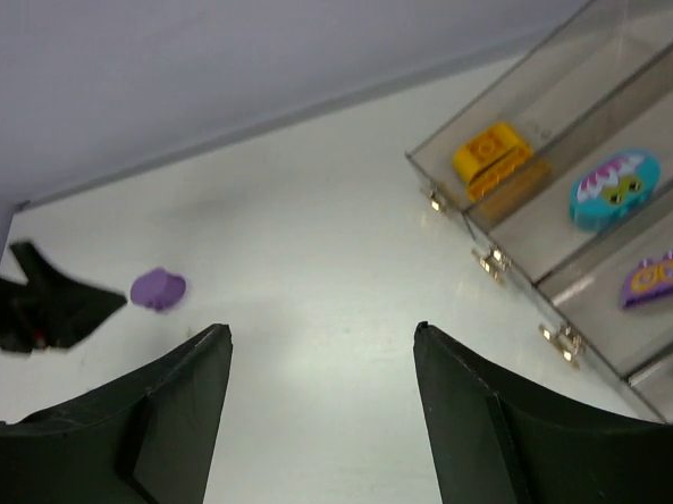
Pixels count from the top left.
Getting the purple brick near <654, 278> to the orange brick near <491, 156> means moving it which way on screen, right or left?
left

Taking the orange brick near <491, 156> as the fixed target, in which direction, right or left, must the teal brick near <613, 190> travel within the frame?
left

The purple brick near <654, 278> stays where it is. Does the teal brick near <613, 190> need to move up or down in the image to get there?
down

As seen in the frame, should the purple brick near <654, 278> be carried up or down to reach the orange brick near <491, 156>?
up

